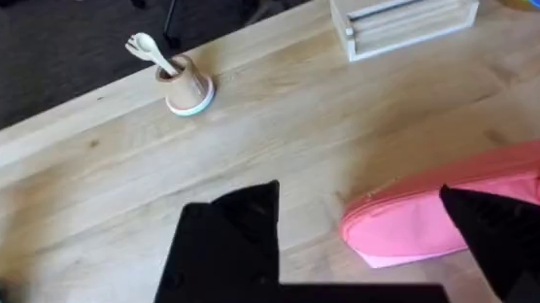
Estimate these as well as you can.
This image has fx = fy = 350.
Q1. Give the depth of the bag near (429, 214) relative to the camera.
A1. Its depth is about 32.3 centimeters.

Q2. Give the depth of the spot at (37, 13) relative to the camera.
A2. Its depth is about 238.5 centimeters.

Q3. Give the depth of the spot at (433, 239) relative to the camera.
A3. Its depth is about 33.8 centimeters.

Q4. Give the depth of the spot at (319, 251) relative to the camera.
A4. Its depth is about 40.4 centimeters.

